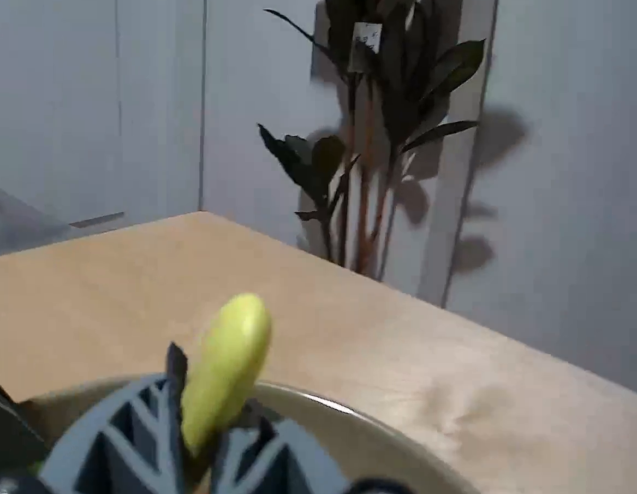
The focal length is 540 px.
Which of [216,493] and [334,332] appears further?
[334,332]

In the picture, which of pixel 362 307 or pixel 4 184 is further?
pixel 4 184

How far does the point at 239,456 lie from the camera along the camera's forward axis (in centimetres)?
8.6

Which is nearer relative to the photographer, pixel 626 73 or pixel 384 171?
pixel 626 73

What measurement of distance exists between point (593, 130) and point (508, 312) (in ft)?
1.884

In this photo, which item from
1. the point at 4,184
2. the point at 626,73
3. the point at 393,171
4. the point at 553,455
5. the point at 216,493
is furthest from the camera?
the point at 4,184

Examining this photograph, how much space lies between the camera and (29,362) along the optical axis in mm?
376

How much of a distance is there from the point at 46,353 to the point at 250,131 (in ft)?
6.218

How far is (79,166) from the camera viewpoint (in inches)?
94.81

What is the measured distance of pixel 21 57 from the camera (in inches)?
80.32

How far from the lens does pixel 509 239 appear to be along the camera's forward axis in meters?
1.646

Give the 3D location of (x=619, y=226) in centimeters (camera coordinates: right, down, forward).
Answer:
(77.8, -5.2, 143.8)

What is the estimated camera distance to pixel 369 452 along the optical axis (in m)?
0.217

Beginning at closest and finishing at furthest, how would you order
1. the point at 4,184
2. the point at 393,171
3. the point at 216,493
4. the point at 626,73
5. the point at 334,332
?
the point at 216,493 < the point at 334,332 < the point at 626,73 < the point at 393,171 < the point at 4,184

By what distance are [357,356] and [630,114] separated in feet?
4.109

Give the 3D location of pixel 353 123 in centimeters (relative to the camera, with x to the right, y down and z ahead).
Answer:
(10.7, -34.9, 153.5)

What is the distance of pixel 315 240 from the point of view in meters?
1.937

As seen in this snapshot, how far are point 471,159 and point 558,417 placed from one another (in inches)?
53.19

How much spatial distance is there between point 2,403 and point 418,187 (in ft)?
4.880

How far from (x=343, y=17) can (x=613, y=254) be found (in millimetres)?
928

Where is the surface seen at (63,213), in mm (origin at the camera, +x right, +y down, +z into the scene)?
(-1222, -165, 2408)

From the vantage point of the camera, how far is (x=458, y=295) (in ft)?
5.875

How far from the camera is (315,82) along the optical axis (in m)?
1.699
